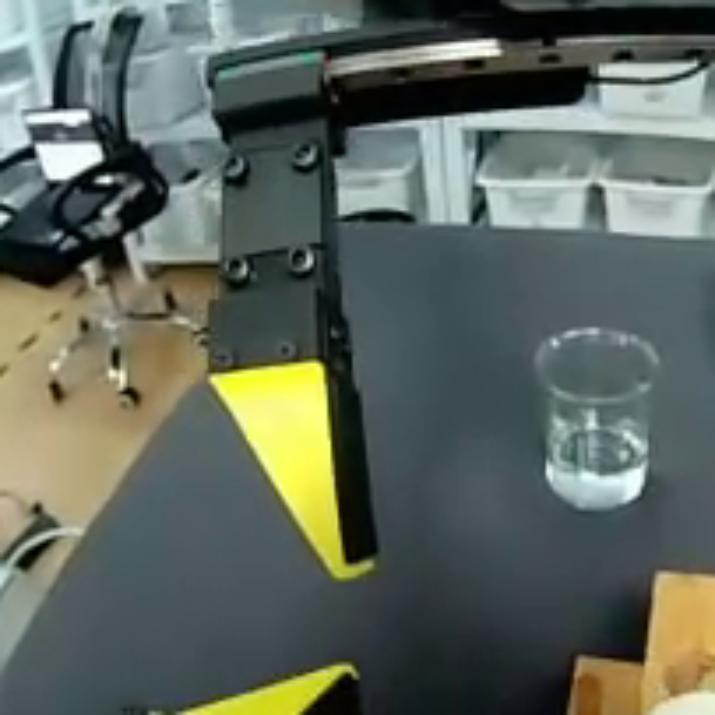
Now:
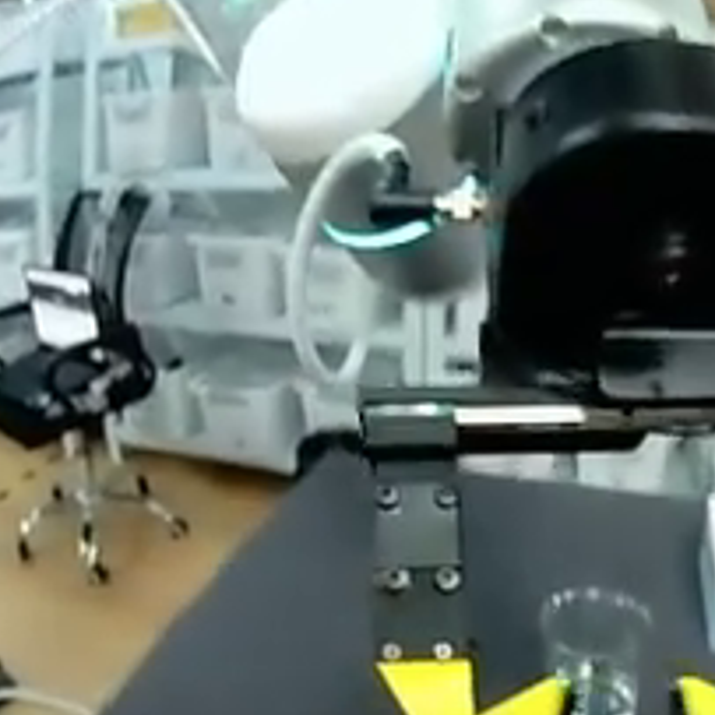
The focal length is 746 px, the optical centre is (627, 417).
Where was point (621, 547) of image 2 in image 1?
[634, 291]
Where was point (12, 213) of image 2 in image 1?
[7, 67]
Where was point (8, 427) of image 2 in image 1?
[24, 272]
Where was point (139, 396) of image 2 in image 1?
[153, 212]
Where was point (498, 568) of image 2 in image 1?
[493, 315]
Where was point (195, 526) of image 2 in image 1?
hidden
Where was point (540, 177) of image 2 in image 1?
out of view
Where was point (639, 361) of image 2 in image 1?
out of view
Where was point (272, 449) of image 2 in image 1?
hidden
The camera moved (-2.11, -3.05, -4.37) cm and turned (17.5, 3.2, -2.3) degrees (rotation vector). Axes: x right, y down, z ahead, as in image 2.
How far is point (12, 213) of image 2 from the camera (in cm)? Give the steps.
In image 1: (7, 67)
Lens distortion: too large to triangulate
Depth by eye: about 207.9 cm
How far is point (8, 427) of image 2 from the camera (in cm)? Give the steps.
In image 1: (24, 272)
Lens distortion: too large to triangulate
Depth by eye: about 136.8 cm
